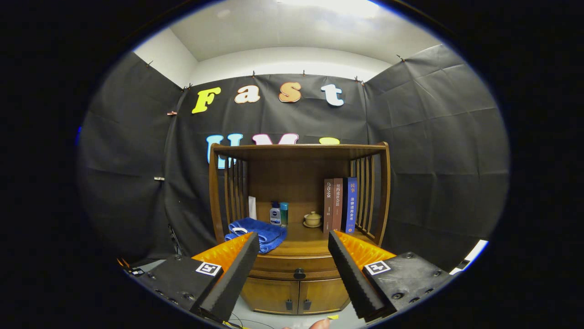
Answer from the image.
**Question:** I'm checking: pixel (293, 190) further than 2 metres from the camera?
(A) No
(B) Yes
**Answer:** (A) No

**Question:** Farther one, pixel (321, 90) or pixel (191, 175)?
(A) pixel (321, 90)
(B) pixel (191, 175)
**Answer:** (A) pixel (321, 90)

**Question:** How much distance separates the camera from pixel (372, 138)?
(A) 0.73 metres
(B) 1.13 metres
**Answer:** (B) 1.13 metres

